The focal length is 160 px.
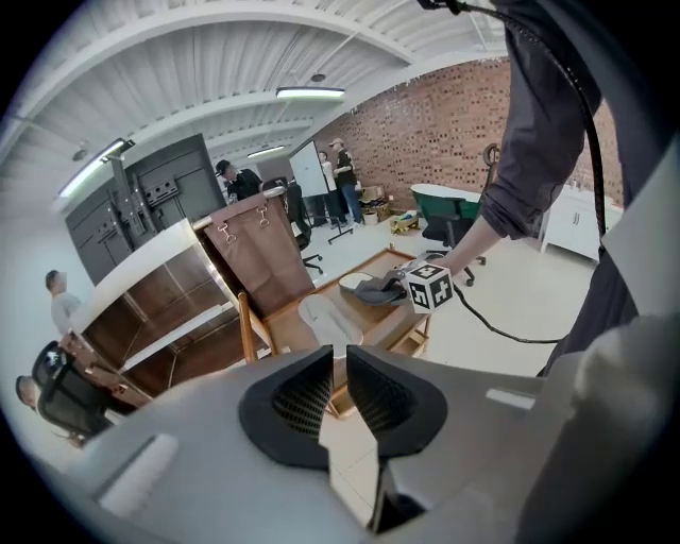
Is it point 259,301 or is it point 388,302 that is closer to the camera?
point 388,302

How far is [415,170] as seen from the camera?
2.520 metres

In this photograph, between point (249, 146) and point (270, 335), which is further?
point (249, 146)

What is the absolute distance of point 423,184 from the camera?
243.7 centimetres

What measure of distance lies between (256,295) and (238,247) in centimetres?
19.8

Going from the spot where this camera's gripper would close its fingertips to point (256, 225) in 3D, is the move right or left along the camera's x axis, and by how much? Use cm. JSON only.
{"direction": "left", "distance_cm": 28.2}

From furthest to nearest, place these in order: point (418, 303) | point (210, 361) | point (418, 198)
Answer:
point (418, 198)
point (210, 361)
point (418, 303)

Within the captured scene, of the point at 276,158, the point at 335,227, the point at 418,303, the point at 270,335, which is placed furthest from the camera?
the point at 276,158

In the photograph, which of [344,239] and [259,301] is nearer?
[259,301]

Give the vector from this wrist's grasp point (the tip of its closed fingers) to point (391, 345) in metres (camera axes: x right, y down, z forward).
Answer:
(0.194, 0.246, 0.473)

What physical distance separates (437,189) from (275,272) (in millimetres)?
2574

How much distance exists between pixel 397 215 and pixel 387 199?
436 millimetres

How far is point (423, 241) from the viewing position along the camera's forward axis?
2.098 m

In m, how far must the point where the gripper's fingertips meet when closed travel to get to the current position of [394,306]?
0.414

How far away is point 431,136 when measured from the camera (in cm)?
196.2

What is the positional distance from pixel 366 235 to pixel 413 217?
2.840 feet

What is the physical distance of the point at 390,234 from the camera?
2.577m

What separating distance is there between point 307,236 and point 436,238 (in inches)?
55.30

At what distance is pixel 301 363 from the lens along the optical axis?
0.081 metres

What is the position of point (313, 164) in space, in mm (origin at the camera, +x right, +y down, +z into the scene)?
(-439, -1773, 2380)

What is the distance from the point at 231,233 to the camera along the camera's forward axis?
43.9cm

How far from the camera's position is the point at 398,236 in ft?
7.994

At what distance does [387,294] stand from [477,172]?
2.801 metres

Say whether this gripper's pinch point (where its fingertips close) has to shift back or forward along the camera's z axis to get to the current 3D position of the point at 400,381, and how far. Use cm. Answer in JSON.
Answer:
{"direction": "back", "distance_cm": 4.8}

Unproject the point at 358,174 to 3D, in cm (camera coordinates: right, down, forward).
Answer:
(44.7, -234.1, 358.5)

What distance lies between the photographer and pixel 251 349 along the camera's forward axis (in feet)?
1.038

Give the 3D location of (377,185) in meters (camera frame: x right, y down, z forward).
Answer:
(0.847, -1.924, 3.345)
